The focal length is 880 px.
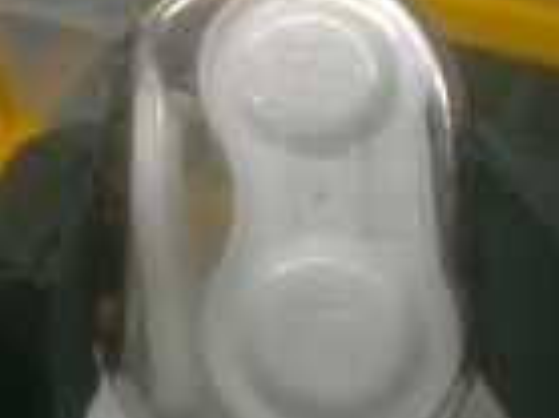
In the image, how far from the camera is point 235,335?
8.3cm

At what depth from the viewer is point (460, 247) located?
0.297 ft

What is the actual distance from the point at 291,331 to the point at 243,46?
0.027 m

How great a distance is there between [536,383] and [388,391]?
0.013 m

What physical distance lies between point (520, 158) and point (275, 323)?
30 mm

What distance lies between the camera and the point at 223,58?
8.3 centimetres

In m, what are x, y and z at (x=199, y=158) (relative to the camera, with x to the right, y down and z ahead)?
(-0.008, -0.005, 0.085)

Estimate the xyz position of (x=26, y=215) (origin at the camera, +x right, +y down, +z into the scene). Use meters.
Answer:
(-0.023, 0.001, 0.076)

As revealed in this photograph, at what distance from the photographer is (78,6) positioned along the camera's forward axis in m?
0.219

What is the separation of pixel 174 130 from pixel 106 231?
0.012 metres

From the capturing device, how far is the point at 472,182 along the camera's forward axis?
0.297 feet

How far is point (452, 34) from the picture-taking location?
180 mm

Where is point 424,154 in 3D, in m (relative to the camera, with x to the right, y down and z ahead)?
(0.014, -0.006, 0.089)

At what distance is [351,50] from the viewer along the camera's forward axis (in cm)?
8.4

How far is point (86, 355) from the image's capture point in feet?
0.271

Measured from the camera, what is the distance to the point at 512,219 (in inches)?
3.33
